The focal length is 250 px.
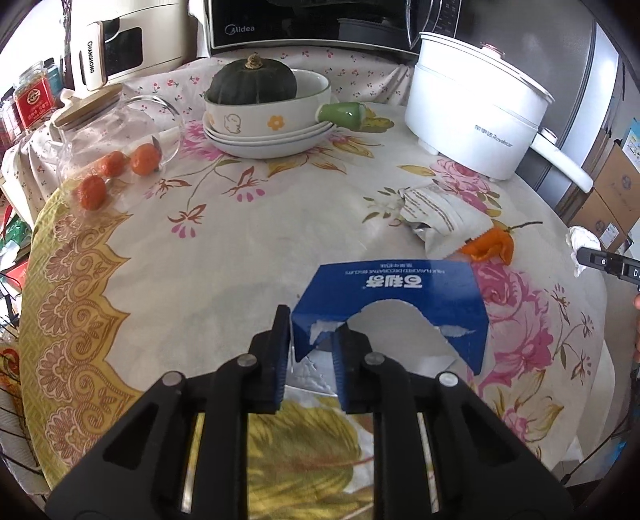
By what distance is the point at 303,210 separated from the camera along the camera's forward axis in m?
0.220

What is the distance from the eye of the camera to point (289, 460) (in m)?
0.103

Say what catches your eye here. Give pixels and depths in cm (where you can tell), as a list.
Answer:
- microwave (303, 20)
- torn blue cardboard box (400, 291)
- green squash (256, 83): 20.1 cm
- wrapper (440, 220): 18.9 cm
- peel (490, 246): 18.1 cm

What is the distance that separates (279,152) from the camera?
0.247 metres

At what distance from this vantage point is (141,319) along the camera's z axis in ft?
0.475

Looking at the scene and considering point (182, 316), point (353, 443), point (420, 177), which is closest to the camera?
point (353, 443)

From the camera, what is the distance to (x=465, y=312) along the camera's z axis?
0.092 metres

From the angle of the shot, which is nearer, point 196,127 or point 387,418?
point 387,418

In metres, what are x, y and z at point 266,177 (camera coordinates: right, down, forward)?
(-0.045, -0.079, 0.247)

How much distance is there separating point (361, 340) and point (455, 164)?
12.79 inches

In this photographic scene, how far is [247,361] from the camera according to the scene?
0.074 metres

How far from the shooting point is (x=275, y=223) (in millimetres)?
210

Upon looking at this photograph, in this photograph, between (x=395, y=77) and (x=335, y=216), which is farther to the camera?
(x=395, y=77)

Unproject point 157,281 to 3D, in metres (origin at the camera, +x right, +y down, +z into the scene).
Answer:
(-0.118, 0.023, 0.165)

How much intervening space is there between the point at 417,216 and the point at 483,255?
0.242ft

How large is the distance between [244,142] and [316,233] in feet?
0.409

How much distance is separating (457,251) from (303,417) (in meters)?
0.186

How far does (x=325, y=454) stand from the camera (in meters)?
0.106
